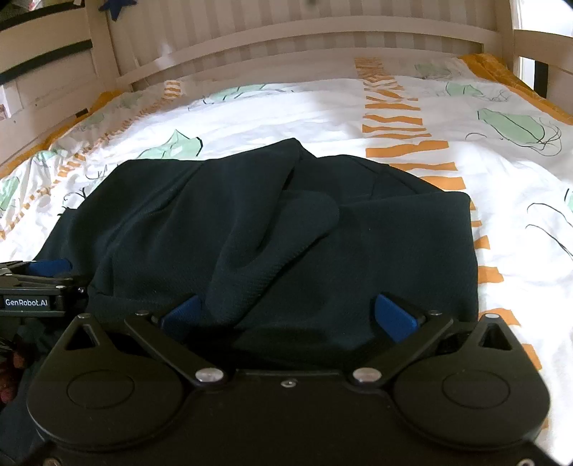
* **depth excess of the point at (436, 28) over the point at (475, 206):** 486 millimetres.
